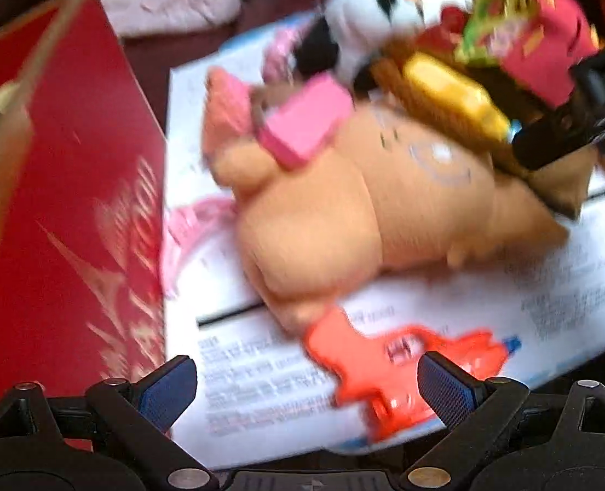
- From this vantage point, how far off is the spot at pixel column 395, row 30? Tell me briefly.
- Looks like 0.271 metres.
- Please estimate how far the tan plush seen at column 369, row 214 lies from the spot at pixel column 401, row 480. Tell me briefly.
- Estimated: 0.181 metres.
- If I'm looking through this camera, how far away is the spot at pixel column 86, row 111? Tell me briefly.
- Roughly 0.254 metres from the viewpoint.
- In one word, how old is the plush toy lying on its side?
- Unknown
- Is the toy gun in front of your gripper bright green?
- No, the toy gun is orange-red, not green.
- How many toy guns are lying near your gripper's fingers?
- Just one
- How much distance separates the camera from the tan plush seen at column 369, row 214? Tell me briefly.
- That's 0.229 metres.
